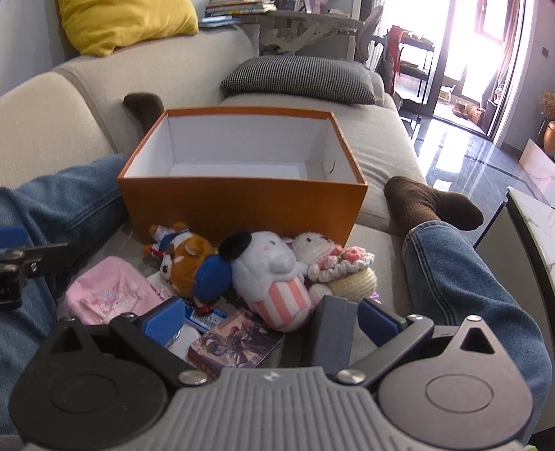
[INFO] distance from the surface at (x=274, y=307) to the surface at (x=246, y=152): 29.5 cm
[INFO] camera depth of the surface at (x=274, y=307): 22.5 cm
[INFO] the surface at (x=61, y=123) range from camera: 32.7 cm
